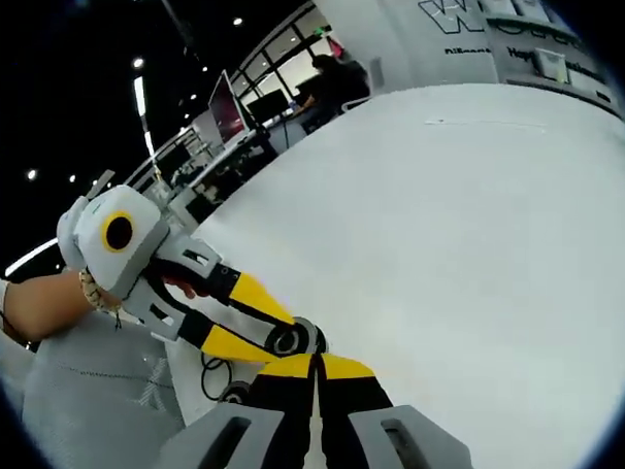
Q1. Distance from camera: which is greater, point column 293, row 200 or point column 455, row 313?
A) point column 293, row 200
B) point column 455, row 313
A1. A

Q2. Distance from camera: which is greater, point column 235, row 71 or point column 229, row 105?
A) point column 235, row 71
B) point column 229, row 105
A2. A

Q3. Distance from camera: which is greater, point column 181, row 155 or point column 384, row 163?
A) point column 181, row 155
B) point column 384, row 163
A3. A

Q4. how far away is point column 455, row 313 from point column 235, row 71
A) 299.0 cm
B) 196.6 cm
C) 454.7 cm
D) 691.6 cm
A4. C

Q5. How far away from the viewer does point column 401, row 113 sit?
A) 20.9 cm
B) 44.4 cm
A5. B

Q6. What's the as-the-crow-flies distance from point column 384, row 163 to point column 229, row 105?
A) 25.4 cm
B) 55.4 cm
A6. B

